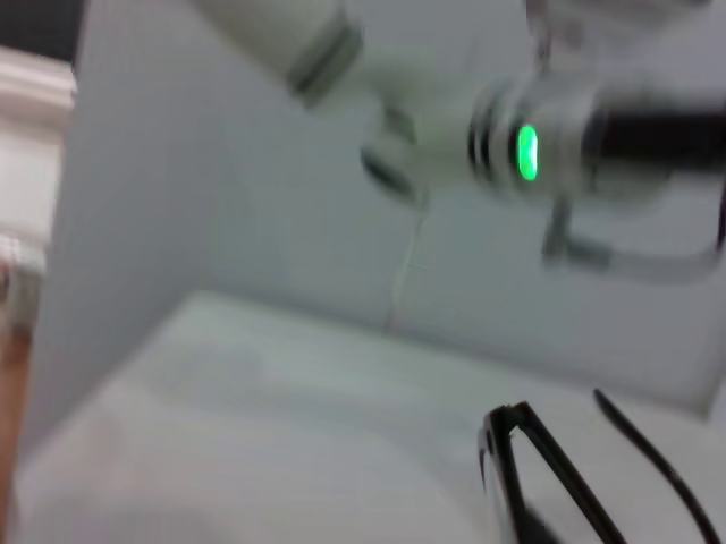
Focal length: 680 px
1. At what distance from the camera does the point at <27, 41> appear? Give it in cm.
Looks like 276.6 cm.
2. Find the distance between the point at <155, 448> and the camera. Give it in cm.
Estimated at 43.5 cm.
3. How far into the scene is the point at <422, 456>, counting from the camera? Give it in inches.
Estimated at 20.6 in.
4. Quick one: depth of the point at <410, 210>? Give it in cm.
About 74.5 cm from the camera.
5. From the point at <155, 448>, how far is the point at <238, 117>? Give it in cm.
That's roughly 39.4 cm.
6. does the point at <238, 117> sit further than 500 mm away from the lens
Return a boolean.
true
